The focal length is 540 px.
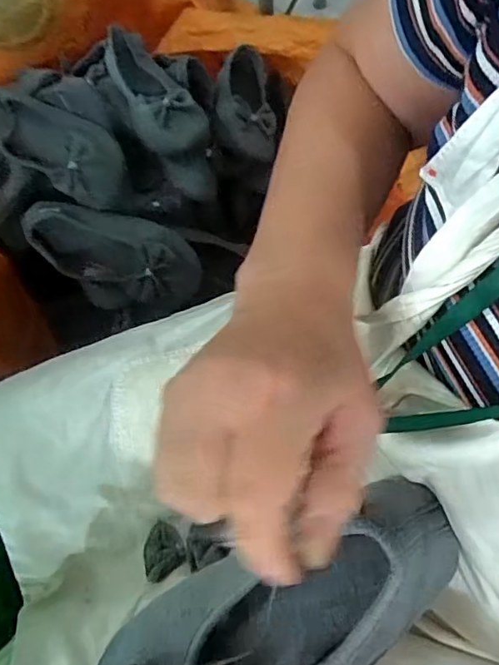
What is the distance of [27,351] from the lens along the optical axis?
73.4 cm

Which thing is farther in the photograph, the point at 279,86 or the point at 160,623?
the point at 279,86

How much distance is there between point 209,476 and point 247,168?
0.694m

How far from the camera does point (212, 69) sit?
979 mm

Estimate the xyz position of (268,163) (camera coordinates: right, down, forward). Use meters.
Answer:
(0.029, -0.253, 0.807)

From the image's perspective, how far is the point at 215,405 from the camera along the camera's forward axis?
0.626ft

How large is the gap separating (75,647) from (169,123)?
623 mm

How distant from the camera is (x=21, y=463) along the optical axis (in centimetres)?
40.9

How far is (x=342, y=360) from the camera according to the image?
0.213m

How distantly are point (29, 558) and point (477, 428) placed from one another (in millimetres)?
371

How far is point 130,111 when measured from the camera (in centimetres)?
77.7

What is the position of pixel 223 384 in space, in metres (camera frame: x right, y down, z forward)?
(-0.009, 0.019, 0.191)

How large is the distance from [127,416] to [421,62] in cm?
30.5

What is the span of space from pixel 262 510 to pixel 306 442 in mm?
28

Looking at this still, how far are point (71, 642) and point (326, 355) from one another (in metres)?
0.314

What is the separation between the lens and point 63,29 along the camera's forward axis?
1083 mm

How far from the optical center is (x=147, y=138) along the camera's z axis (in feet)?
2.414

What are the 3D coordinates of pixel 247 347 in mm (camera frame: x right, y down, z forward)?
(-1, 6, 200)

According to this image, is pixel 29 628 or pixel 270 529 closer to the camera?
pixel 270 529

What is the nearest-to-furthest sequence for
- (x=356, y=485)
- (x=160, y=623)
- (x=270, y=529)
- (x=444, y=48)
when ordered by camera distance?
(x=270, y=529) → (x=356, y=485) → (x=444, y=48) → (x=160, y=623)

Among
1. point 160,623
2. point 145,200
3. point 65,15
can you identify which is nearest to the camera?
point 160,623

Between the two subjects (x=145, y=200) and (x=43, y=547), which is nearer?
(x=43, y=547)

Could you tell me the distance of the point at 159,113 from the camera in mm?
724
